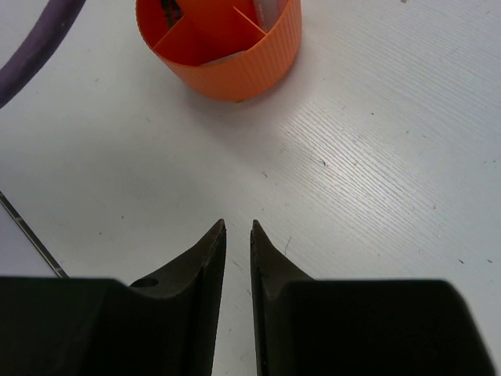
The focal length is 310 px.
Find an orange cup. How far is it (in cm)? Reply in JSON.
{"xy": [227, 63], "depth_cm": 24.5}
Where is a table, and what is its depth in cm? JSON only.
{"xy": [376, 157], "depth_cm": 29.8}
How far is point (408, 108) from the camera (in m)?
0.297
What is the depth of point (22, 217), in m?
0.399
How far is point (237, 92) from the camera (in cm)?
29.5
